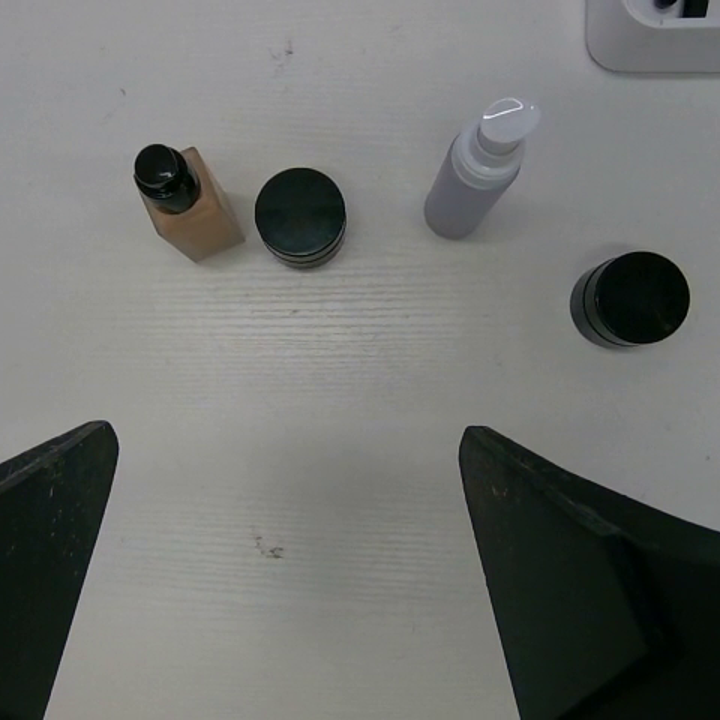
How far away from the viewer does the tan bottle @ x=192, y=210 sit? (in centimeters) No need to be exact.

It's roughly 25 centimeters from the lens.

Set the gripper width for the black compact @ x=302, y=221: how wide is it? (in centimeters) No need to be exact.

It's about 4 centimeters across.

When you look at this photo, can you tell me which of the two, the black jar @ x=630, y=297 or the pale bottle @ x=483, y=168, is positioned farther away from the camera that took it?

The black jar is more distant.

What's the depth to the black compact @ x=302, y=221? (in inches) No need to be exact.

About 11 inches.

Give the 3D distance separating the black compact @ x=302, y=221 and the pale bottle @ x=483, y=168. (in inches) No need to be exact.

About 4 inches, straight-line.

